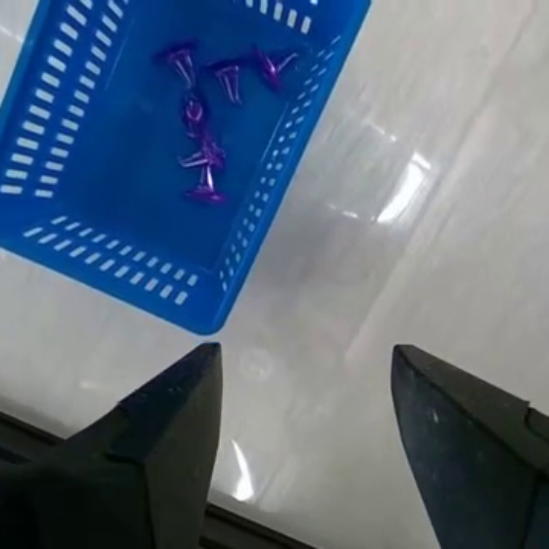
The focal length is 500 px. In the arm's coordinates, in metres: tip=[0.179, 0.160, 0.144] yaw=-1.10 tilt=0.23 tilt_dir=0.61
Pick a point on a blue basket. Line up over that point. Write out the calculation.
Blue basket: pixel (78, 203)
Going straight down, the gripper lands at: (294, 282)
Offset right in the picture ~ -0.107 m
Offset up in the picture ~ 0.042 m
Picture right, in the arm's axes = (cos(yaw), sin(yaw)) = (cos(-1.10), sin(-1.10)) = (0.454, -0.891)
Picture up, in the arm's axes = (-sin(yaw), cos(yaw)) = (0.891, 0.454)
Move = offset right * picture right + offset up * picture up = -0.107 * (0.454, -0.891) + 0.042 * (0.891, 0.454) = (-0.011, 0.114) m
Target = tip + move = (0.179, 0.160) + (-0.011, 0.114) = (0.168, 0.274) m
Length of the move = sqrt((-0.011)**2 + 0.114**2) = 0.115 m
Lined up already (within 0.02 m)? 0.115 >= 0.02, so no
